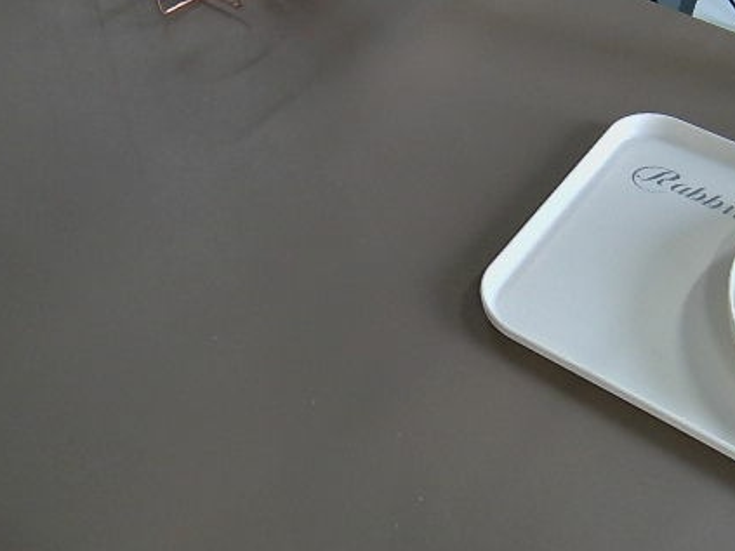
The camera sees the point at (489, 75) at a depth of 59.9 cm.
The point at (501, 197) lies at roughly 51.5 cm from the camera.
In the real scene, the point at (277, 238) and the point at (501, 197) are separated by 14.5 cm, point to point.
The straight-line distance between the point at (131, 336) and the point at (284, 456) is 11.7 cm.
